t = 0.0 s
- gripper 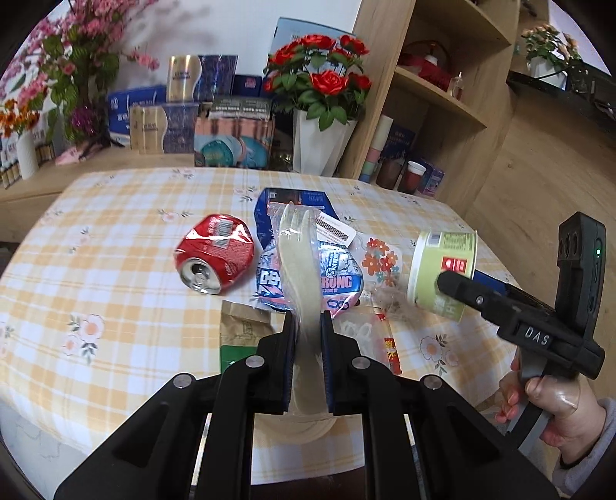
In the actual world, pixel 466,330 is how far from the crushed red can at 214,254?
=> Approx. 38.3 cm
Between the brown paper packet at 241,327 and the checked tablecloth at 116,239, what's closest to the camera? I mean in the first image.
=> The brown paper packet
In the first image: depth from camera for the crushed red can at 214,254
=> Approx. 24.5 cm
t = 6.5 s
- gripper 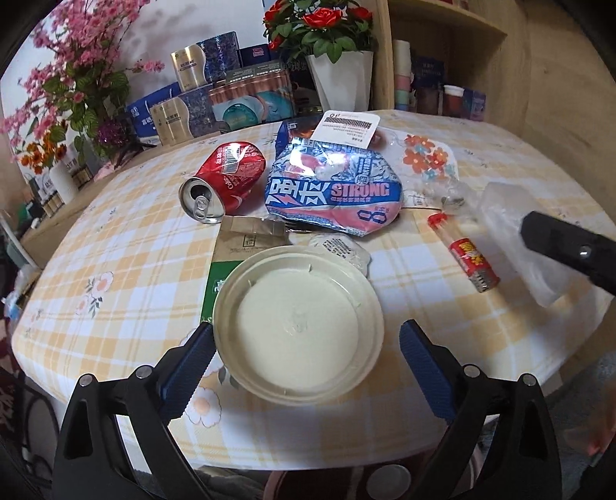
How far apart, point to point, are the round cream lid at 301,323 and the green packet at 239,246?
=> Approx. 7.7 cm
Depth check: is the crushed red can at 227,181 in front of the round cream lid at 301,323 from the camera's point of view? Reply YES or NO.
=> NO
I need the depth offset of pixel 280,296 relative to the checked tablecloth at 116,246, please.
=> Approx. -9.6 cm
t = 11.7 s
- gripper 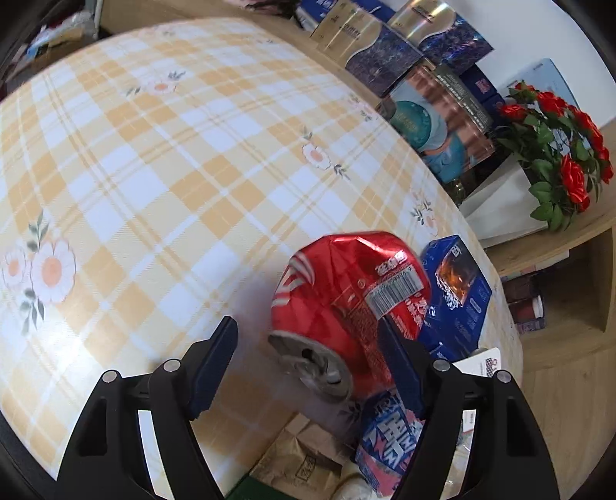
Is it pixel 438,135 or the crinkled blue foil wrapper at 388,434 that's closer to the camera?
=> The crinkled blue foil wrapper at 388,434
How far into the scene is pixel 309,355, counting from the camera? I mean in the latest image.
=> Approx. 9.8 cm
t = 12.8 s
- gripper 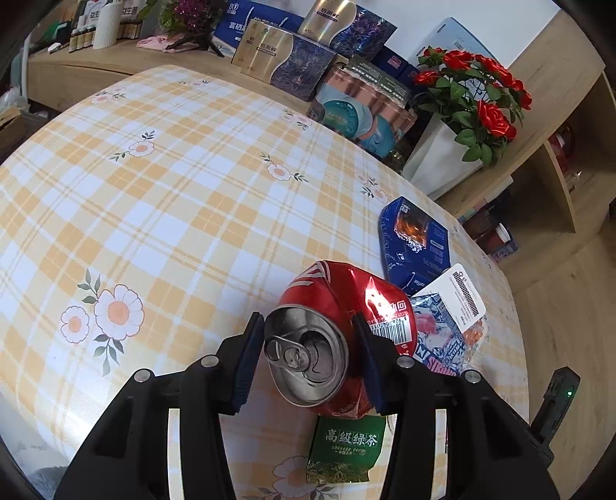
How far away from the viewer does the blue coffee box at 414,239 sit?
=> Approx. 31.2 cm
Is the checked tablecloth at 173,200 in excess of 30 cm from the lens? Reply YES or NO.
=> NO
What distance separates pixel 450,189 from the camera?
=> Approx. 54.7 cm
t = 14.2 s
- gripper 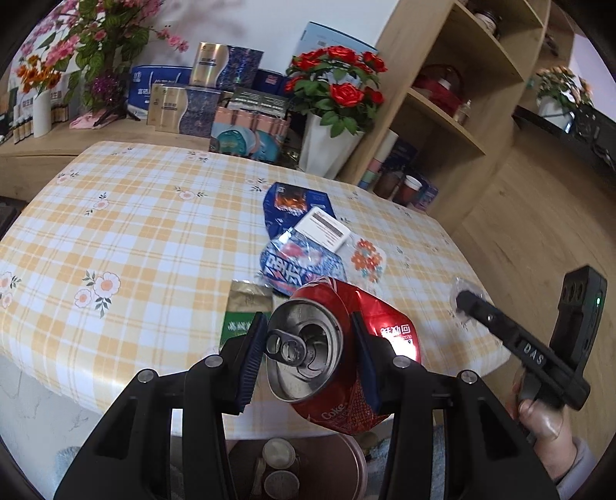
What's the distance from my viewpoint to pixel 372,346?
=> Approx. 8.6 cm
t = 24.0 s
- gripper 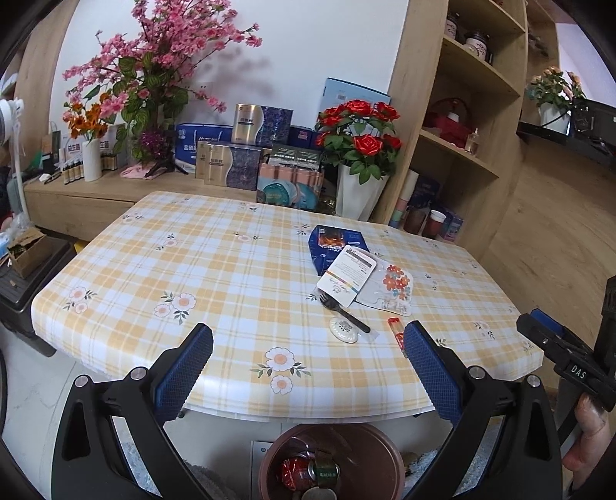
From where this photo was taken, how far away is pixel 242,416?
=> Approx. 23.5 cm
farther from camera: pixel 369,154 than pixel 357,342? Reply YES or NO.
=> YES
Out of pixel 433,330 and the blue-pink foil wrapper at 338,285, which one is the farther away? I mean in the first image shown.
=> Pixel 433,330
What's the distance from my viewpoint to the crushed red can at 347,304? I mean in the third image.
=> Approx. 12.0 cm
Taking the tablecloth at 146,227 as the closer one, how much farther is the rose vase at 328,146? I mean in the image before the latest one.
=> Approx. 31.1 cm
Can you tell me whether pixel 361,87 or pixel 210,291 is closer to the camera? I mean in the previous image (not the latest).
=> Pixel 210,291
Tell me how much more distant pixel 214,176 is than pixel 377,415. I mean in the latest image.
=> Approx. 57.2 cm
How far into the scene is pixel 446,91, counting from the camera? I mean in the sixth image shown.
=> Approx. 74.3 cm
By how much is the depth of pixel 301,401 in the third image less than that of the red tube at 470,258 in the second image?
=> 2.2 cm
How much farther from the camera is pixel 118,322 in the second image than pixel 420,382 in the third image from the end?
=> 9.3 cm
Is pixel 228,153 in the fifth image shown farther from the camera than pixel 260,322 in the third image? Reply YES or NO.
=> YES
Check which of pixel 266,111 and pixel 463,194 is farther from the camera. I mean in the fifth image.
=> Pixel 463,194
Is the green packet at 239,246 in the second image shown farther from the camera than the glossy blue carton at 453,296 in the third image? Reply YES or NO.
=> NO
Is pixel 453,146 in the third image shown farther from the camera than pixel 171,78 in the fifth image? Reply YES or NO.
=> NO
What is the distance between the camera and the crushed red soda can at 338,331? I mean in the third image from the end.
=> Approx. 10.4 cm
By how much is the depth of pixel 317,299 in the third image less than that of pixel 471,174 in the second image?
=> 13.8 cm
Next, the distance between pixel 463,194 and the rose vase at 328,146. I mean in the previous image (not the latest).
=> Approx. 55.4 cm
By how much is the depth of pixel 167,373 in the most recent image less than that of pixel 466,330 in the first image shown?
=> 23.9 cm
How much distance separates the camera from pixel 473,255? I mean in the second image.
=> Approx. 15.0 cm
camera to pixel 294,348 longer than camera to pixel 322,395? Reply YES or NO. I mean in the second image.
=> YES
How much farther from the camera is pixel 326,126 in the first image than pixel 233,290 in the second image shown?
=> 32.9 cm
